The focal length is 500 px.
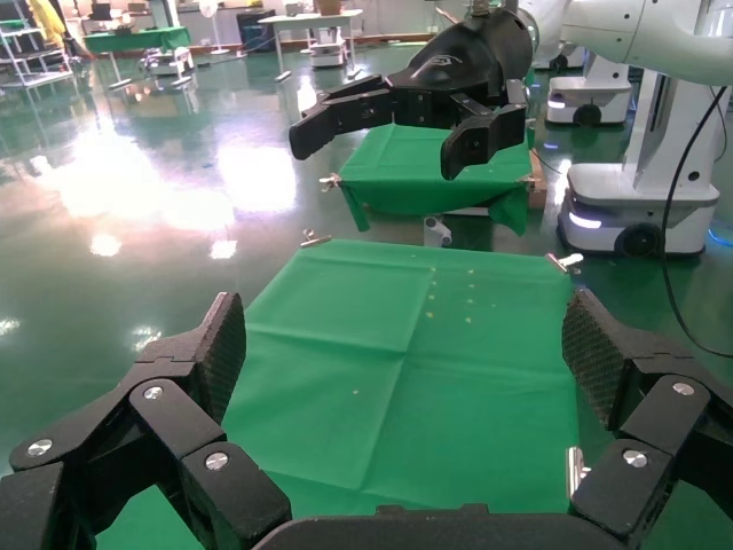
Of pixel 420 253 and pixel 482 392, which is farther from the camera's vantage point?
pixel 420 253

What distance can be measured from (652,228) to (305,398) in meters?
2.158

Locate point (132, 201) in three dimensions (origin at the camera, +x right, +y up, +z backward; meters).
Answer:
(-1.586, 0.501, -3.385)

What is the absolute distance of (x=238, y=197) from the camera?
11.155 ft

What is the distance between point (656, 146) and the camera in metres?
2.189

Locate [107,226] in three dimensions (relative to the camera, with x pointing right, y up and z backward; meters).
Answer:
(-1.613, 0.303, -3.105)

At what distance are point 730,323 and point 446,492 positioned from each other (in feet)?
6.260

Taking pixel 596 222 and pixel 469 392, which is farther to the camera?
pixel 596 222

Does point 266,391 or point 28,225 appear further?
point 28,225

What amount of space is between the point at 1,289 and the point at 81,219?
76.5 centimetres

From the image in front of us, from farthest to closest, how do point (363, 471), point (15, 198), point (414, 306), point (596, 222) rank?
1. point (15, 198)
2. point (596, 222)
3. point (414, 306)
4. point (363, 471)

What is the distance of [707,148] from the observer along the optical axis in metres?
2.179

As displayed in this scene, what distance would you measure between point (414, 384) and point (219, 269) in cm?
204.4

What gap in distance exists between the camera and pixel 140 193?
3.499 m

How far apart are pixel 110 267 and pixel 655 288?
8.969 feet

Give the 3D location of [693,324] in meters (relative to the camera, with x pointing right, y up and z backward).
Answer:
(1.322, -0.202, -1.984)

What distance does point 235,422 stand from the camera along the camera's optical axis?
774mm

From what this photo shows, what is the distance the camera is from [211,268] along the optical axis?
8.830 ft

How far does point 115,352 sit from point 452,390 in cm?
182.9

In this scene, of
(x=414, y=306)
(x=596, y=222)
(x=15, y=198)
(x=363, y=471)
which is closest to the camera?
(x=363, y=471)

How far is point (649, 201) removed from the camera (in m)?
2.285

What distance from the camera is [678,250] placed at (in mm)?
2429

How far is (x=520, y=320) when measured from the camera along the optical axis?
966 millimetres
